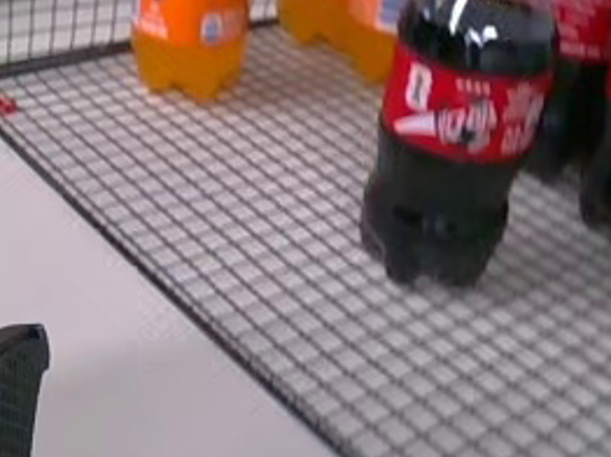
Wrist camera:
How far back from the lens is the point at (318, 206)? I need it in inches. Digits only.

17.4

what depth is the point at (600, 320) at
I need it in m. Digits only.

0.394

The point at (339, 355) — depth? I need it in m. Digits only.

0.352

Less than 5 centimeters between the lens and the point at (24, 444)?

nope

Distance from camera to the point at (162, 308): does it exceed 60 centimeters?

nope

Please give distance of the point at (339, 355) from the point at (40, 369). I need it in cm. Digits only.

25.8

